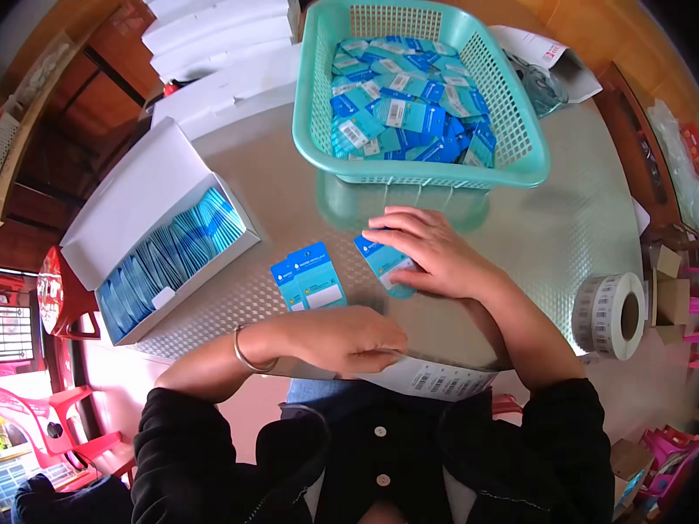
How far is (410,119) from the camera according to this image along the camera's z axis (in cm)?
30.9

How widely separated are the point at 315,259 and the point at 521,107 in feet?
1.130

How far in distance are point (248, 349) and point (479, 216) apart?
387 millimetres

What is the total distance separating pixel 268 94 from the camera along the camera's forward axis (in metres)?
0.313

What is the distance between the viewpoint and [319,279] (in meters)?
0.318

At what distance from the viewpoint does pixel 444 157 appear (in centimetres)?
30.6

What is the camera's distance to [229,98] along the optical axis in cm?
30.8

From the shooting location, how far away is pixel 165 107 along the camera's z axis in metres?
0.311

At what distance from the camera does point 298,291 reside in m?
0.318

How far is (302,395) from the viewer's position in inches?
15.36

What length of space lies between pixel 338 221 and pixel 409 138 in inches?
7.12

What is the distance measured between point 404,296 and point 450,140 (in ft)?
0.690

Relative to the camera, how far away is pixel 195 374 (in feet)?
0.770

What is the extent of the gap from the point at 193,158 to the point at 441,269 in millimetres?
317

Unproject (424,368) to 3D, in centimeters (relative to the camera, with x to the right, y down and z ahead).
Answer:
(8.2, 11.3, 26.4)

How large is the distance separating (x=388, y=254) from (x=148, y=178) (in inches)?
12.78

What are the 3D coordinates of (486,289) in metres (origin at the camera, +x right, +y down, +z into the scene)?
(0.149, 0.028, 0.263)

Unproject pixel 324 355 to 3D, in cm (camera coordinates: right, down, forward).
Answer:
(-2.1, 8.2, 22.6)
